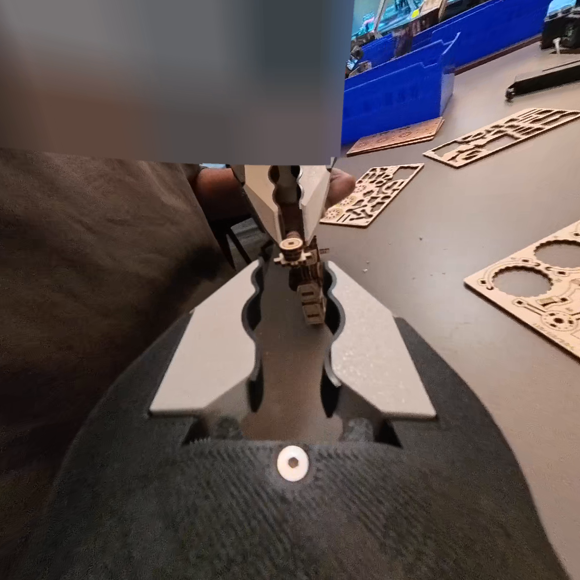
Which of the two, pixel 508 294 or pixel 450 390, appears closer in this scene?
pixel 450 390

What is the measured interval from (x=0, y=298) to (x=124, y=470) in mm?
153

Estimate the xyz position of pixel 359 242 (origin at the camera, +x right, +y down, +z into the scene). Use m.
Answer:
(0.083, -0.057, 0.305)

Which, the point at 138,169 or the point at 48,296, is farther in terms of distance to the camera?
the point at 138,169

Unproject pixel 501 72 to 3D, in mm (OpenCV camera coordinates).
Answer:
(476, -490, 561)

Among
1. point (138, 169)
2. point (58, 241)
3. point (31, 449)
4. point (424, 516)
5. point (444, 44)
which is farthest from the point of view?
point (444, 44)

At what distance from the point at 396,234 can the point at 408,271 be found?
6.7 centimetres

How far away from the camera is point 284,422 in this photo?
0.605 feet

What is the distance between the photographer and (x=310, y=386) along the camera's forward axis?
0.20m

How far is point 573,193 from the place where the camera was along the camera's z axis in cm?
23.1

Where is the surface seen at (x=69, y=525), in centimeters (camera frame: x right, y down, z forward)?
(-3.8, 4.1, 4.7)

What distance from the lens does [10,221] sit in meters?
0.15

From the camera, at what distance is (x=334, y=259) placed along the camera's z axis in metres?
0.30

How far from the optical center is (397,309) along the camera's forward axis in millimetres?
216

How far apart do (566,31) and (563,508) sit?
34.74 inches

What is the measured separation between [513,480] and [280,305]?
23.2 centimetres

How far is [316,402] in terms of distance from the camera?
18.6cm

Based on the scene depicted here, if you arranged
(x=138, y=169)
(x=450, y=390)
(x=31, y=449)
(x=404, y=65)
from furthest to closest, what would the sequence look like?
1. (x=404, y=65)
2. (x=138, y=169)
3. (x=31, y=449)
4. (x=450, y=390)

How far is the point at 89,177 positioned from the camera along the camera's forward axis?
0.20 meters

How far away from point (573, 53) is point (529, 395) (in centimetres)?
74.9

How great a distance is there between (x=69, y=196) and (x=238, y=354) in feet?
0.63

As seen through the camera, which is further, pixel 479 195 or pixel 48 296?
pixel 479 195

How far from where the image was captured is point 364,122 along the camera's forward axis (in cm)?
55.3
